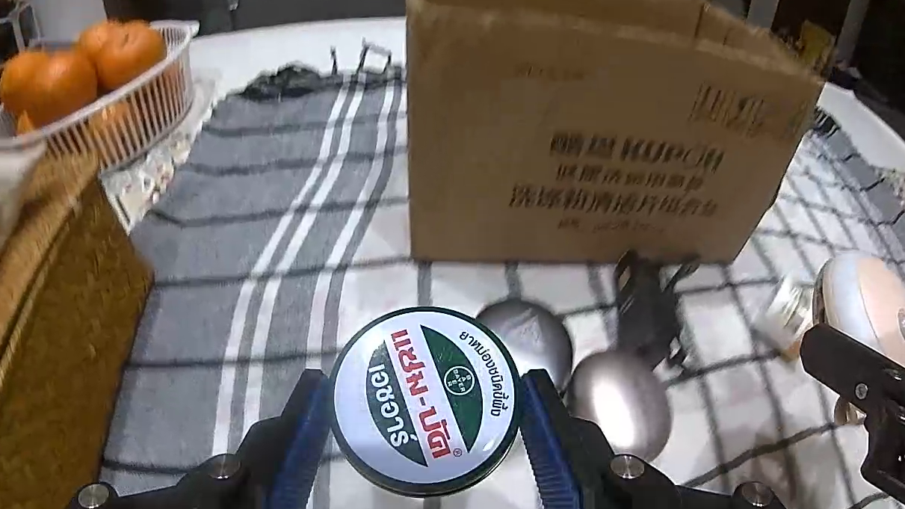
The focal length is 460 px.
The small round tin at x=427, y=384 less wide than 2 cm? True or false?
False.
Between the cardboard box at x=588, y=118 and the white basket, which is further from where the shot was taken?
white basket
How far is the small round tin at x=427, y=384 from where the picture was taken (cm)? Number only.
10.7
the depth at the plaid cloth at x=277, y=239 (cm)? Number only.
28.9
